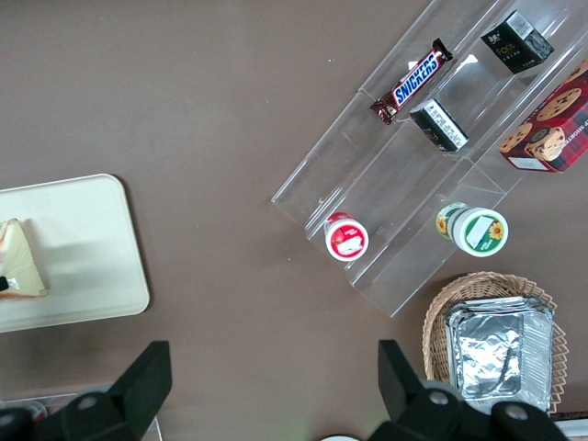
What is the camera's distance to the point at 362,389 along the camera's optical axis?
686mm

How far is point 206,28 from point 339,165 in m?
0.299

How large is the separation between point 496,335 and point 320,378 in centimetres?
31.2

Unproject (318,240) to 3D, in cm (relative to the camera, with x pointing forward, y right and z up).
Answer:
(61.0, 3.1, -3.7)

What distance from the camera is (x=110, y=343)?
679 mm

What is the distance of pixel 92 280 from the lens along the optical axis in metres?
0.653

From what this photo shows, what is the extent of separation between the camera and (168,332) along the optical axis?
667 mm

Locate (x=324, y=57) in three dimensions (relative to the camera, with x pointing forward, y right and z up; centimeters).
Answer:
(57.4, 3.9, 25.2)

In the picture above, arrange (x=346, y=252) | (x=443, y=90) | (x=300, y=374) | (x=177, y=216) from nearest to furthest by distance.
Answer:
1. (x=346, y=252)
2. (x=443, y=90)
3. (x=177, y=216)
4. (x=300, y=374)

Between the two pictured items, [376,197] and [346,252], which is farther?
[376,197]

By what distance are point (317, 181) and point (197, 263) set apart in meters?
0.254

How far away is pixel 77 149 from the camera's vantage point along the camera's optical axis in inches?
23.94

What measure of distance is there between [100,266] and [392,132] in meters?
0.553

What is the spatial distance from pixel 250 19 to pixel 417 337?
24.20 inches

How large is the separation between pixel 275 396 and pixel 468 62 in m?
0.660

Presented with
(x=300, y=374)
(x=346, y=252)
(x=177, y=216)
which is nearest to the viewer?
(x=346, y=252)

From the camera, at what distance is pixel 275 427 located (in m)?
0.700

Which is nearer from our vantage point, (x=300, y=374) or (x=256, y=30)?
(x=256, y=30)

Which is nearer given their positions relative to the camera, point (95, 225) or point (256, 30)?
point (256, 30)

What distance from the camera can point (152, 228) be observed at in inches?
24.91

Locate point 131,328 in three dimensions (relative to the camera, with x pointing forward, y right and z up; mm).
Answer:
(670, -307, -203)

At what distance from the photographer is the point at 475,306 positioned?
0.588 meters

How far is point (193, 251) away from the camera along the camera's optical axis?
63.9 cm
